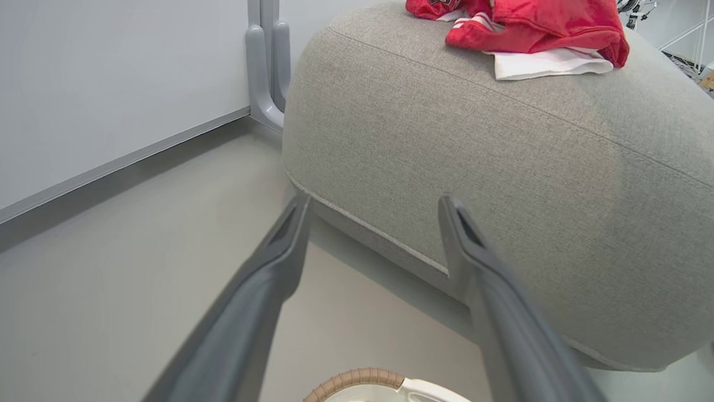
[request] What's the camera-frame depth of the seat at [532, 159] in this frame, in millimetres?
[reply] 279 millimetres.
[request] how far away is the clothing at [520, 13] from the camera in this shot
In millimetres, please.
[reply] 260 millimetres.
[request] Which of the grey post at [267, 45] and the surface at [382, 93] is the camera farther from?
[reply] The grey post at [267, 45].
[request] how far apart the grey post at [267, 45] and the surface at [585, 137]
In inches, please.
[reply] 22.7 inches.
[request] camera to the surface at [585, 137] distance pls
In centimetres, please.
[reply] 26.5 centimetres.
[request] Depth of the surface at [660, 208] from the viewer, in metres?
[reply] 0.251 metres.
